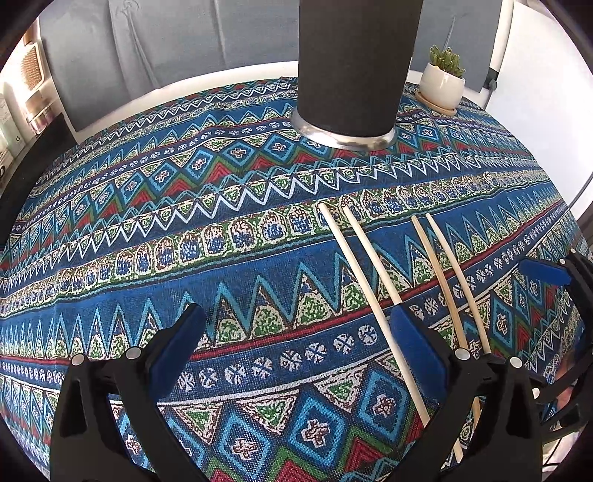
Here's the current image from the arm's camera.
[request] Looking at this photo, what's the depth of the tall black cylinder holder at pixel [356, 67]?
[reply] It's about 0.134 metres away.
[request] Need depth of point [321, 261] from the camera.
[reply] 0.134 metres from the camera.
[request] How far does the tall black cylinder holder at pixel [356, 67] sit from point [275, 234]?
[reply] ~0.143 metres
